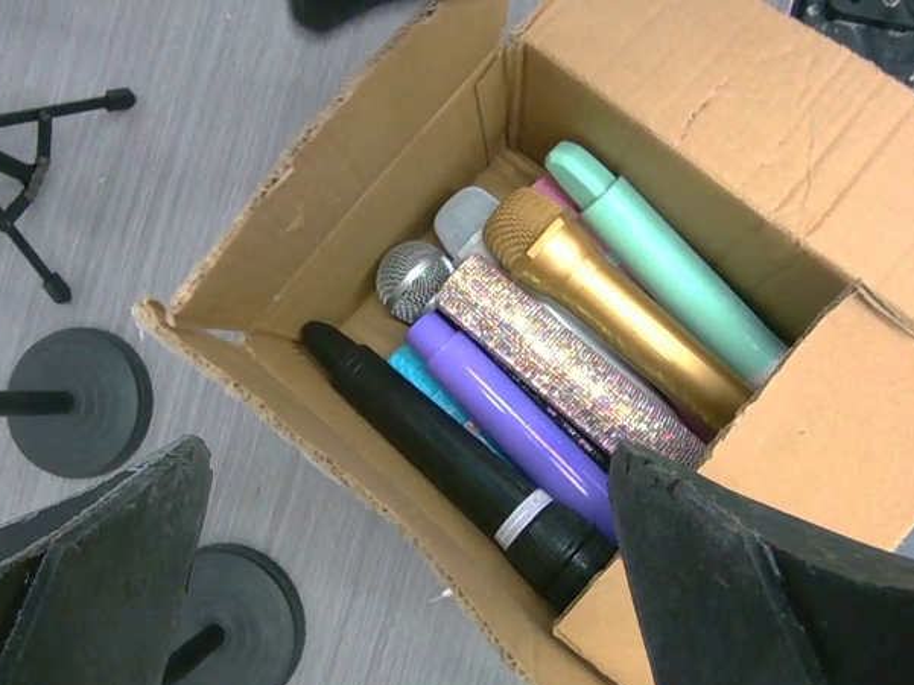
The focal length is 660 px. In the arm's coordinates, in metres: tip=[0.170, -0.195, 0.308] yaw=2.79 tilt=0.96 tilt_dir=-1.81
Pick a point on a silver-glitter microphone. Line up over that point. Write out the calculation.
Silver-glitter microphone: pixel (414, 270)
Spot straight below the gripper: (482, 431)
Error right in the image: about -0.041 m
Error up in the image: about 0.097 m
Image right, in the arm's axes = (cos(yaw), sin(yaw)) = (cos(2.79), sin(2.79)) = (-0.939, 0.344)
Image up, in the arm's axes = (-sin(yaw), cos(yaw)) = (-0.344, -0.939)
Move = error right * image right + error up * image up = -0.041 * (-0.939, 0.344) + 0.097 * (-0.344, -0.939) = (0.005, -0.105) m
Goal = tip + move = (0.170, -0.195) + (0.005, -0.105) = (0.175, -0.300) m
Length of the move = sqrt(0.005^2 + (-0.105)^2) = 0.105 m
Already lined up (within 0.02 m)? 0.105 >= 0.02, so no
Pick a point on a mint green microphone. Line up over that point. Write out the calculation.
Mint green microphone: pixel (637, 236)
Spot straight below the gripper: (482, 431)
Error right in the image: about 0.087 m
Error up in the image: about 0.106 m
Image right, in the arm's axes = (cos(yaw), sin(yaw)) = (cos(2.79), sin(2.79)) = (-0.939, 0.344)
Image up, in the arm's axes = (-sin(yaw), cos(yaw)) = (-0.344, -0.939)
Move = error right * image right + error up * image up = 0.087 * (-0.939, 0.344) + 0.106 * (-0.344, -0.939) = (-0.118, -0.070) m
Goal = tip + move = (0.170, -0.195) + (-0.118, -0.070) = (0.052, -0.265) m
Length of the move = sqrt((-0.118)^2 + (-0.070)^2) = 0.137 m
Already lined up (within 0.02 m)? 0.137 >= 0.02, so no
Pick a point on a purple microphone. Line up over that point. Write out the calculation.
Purple microphone: pixel (513, 419)
Spot straight below the gripper: (482, 431)
Error right in the image: about 0.017 m
Error up in the image: about 0.007 m
Image right, in the arm's axes = (cos(yaw), sin(yaw)) = (cos(2.79), sin(2.79)) = (-0.939, 0.344)
Image up, in the arm's axes = (-sin(yaw), cos(yaw)) = (-0.344, -0.939)
Move = error right * image right + error up * image up = 0.017 * (-0.939, 0.344) + 0.007 * (-0.344, -0.939) = (-0.018, -0.001) m
Goal = tip + move = (0.170, -0.195) + (-0.018, -0.001) = (0.152, -0.196) m
Length of the move = sqrt((-0.018)^2 + (-0.001)^2) = 0.018 m
Already lined up (within 0.02 m)? 0.018 < 0.02, so yes
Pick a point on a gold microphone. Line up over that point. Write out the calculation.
Gold microphone: pixel (540, 242)
Spot straight below the gripper: (482, 431)
Error right in the image: about 0.034 m
Error up in the image: about 0.100 m
Image right, in the arm's axes = (cos(yaw), sin(yaw)) = (cos(2.79), sin(2.79)) = (-0.939, 0.344)
Image up, in the arm's axes = (-sin(yaw), cos(yaw)) = (-0.344, -0.939)
Move = error right * image right + error up * image up = 0.034 * (-0.939, 0.344) + 0.100 * (-0.344, -0.939) = (-0.066, -0.082) m
Goal = tip + move = (0.170, -0.195) + (-0.066, -0.082) = (0.104, -0.277) m
Length of the move = sqrt((-0.066)^2 + (-0.082)^2) = 0.105 m
Already lined up (within 0.02 m)? 0.105 >= 0.02, so no
